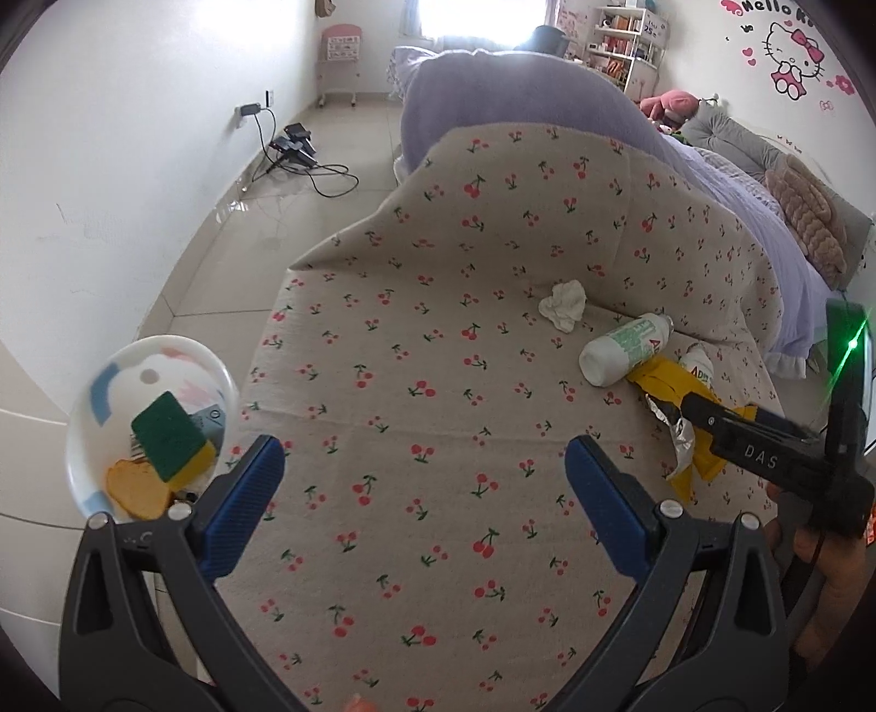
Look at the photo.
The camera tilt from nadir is 38°.
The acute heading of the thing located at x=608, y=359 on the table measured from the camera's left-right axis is 26°.
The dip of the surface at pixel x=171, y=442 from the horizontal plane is 3°.
